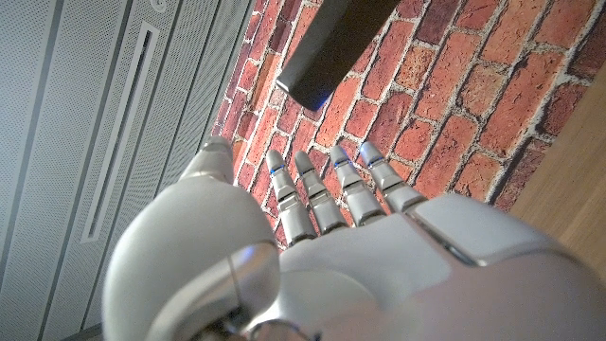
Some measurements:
Query: depth from camera for the point at (x=51, y=62)
(Unit: cm) Round it. Number only.
Result: 87
Query: Is the point at (x=121, y=173) at a shallower depth than the point at (x=476, y=158)? Yes or no?
Result: no
Query: Please tell me the depth of the point at (x=58, y=272) as seen from the camera. (Unit: cm) Round it. Number only.
Result: 116
Query: how far away is the point at (x=106, y=68) from the camera in this shot
(Unit: cm) Round it. Number only.
Result: 100
Query: I'd like the distance from the camera to the point at (x=485, y=43). (Unit: cm) Round it. Number only.
Result: 44
Query: What distance separates the point at (x=210, y=40) from the camera? (Unit: cm) Round it. Number only.
Result: 129
Query: Distance, the point at (x=485, y=43) to the point at (x=476, y=158)? (Unit: cm) Round it. Number only.
Result: 22
